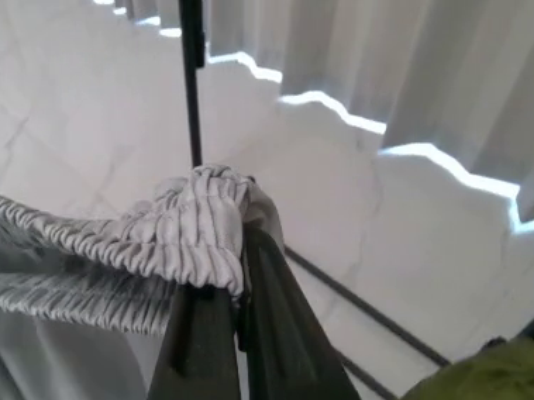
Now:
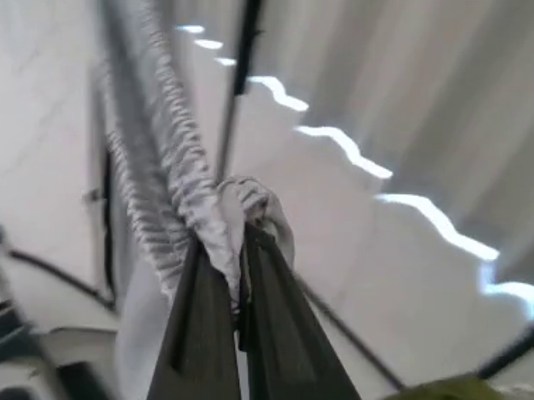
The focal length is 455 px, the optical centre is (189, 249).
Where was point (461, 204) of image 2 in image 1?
[470, 146]
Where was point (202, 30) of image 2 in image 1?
[161, 18]
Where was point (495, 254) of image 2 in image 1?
[517, 190]
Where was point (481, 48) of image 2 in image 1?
out of view
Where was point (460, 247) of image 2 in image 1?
[481, 189]
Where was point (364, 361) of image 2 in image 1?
[393, 336]
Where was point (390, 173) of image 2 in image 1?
[386, 126]
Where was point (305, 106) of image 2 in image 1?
[280, 75]
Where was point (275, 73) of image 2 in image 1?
[244, 48]
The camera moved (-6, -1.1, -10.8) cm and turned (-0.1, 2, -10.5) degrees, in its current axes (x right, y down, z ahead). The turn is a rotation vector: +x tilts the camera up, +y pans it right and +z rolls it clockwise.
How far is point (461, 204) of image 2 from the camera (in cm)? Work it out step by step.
Same point in image 1: (470, 146)
Lens distortion: small
With the camera's turn undone = (470, 146) rotated by (0.1, -2, 10.5) degrees = (462, 198)
Parallax in y = 198 - 204 = -6 px, too small to triangulate
Depth by eye ≈ 134.0 cm
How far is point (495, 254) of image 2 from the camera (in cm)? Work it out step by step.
Same point in image 1: (517, 190)
Lens distortion: too large to triangulate
Depth by eye ≈ 130.3 cm
